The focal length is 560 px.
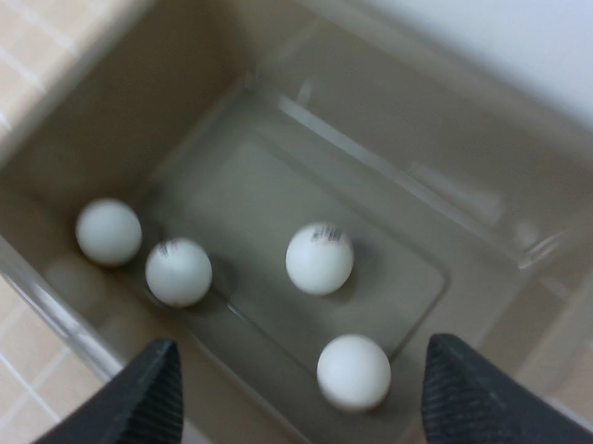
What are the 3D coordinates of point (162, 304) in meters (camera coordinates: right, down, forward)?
(-0.085, 0.052, 0.352)

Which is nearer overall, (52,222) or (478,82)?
(478,82)

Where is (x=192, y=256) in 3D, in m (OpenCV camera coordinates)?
(-0.061, 0.020, 0.326)

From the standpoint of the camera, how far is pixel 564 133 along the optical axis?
0.253 m

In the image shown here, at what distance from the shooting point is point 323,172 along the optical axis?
1.208ft

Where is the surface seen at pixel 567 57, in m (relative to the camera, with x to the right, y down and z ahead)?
(0.121, -0.073, 0.256)

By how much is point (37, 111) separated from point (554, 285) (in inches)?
11.72

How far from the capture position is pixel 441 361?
0.341 feet

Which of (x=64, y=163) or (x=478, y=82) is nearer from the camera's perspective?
(x=478, y=82)

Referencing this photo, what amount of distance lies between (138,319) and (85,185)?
0.098 meters

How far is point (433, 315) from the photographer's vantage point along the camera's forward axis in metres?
0.326

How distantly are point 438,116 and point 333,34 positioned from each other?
7.4 centimetres

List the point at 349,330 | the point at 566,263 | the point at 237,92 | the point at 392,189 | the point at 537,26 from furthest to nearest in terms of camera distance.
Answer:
the point at 237,92 > the point at 392,189 > the point at 349,330 > the point at 566,263 > the point at 537,26

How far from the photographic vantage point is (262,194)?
370mm

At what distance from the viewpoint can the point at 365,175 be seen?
1.189 ft

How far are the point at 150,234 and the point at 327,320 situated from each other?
0.133m

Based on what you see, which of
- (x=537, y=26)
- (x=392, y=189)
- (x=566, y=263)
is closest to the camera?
(x=537, y=26)

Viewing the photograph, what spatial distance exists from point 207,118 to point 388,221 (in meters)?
0.148

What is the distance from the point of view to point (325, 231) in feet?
1.057

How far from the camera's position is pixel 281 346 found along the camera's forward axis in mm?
334

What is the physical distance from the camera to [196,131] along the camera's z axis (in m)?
0.394

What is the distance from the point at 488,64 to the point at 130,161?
22.5 centimetres
